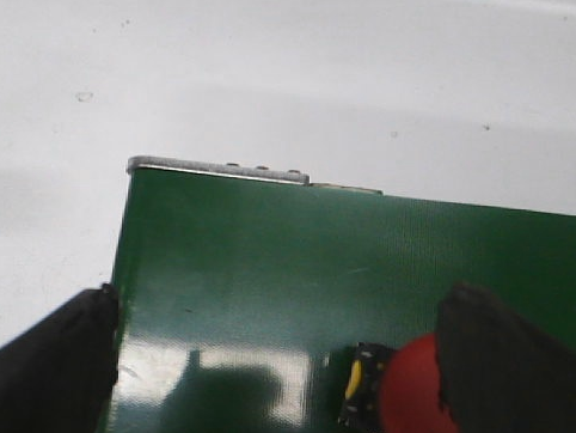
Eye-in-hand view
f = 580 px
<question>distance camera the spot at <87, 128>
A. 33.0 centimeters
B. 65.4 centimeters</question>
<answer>A</answer>
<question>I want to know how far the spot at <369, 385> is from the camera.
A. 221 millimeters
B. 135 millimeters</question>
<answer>A</answer>
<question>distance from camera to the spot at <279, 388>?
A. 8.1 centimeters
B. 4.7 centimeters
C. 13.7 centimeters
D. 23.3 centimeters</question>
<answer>D</answer>
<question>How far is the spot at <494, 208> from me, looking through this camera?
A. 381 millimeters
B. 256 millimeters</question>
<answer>B</answer>
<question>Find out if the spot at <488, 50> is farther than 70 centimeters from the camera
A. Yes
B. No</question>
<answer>B</answer>
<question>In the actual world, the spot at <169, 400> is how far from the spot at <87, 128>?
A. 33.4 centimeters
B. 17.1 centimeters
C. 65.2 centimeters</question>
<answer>B</answer>
